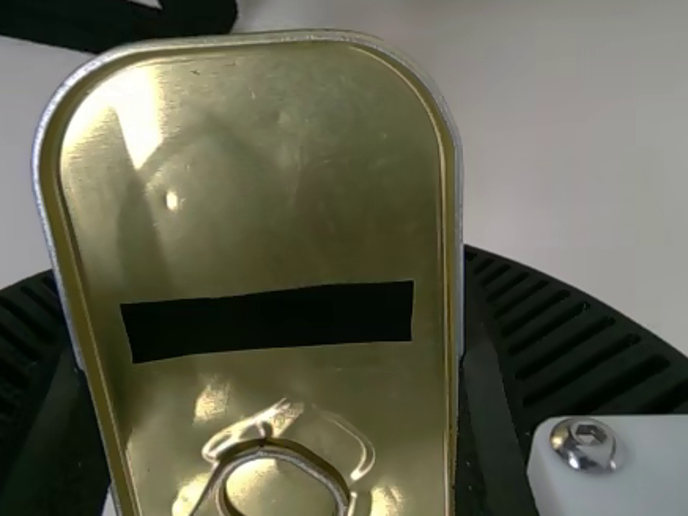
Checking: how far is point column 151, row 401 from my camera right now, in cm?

9.2 cm

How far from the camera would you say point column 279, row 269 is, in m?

0.088 m

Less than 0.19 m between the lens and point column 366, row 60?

yes

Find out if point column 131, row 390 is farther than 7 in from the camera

no

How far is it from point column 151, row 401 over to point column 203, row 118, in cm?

4.2 cm

